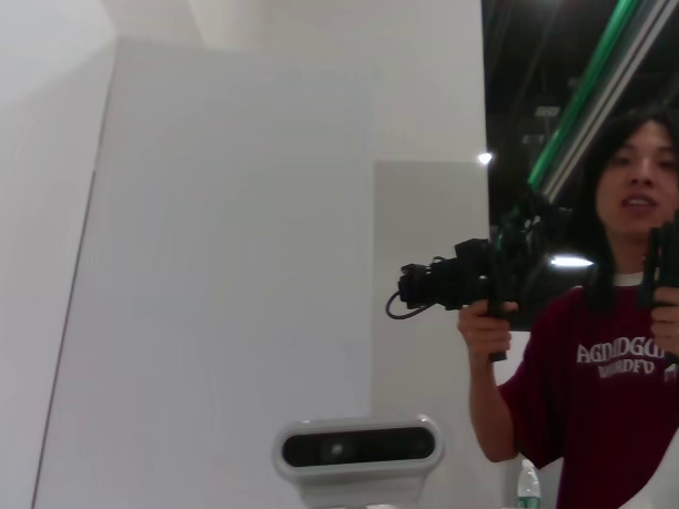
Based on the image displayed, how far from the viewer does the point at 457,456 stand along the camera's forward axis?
1.791 metres

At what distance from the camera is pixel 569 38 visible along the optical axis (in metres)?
4.259

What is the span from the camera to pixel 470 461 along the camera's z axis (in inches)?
70.31

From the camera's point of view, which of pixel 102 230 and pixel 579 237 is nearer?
pixel 102 230

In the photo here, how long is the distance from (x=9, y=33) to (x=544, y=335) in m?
0.930

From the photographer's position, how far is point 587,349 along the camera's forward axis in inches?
44.04

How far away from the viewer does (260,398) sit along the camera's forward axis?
848 mm

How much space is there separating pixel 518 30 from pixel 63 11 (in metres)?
3.911

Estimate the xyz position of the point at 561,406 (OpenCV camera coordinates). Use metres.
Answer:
(0.374, 0.256, 1.146)

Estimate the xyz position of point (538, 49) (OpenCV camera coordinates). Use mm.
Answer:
(1267, -1309, 4347)

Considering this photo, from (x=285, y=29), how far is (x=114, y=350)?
1624 millimetres

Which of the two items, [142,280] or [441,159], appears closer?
[142,280]

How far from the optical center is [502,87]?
475.2 cm

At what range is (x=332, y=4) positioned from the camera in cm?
227.1

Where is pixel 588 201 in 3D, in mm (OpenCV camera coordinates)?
(429, -92, 1175)

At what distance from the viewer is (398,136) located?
210.7 centimetres

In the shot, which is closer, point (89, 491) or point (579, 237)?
point (89, 491)

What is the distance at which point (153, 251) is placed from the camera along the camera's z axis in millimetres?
904

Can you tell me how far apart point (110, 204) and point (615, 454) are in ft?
2.731

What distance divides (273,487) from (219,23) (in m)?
1.267

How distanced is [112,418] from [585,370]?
73.3 centimetres

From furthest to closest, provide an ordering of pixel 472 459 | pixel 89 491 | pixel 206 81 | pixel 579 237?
pixel 472 459 → pixel 579 237 → pixel 206 81 → pixel 89 491

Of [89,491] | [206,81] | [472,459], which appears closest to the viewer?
[89,491]
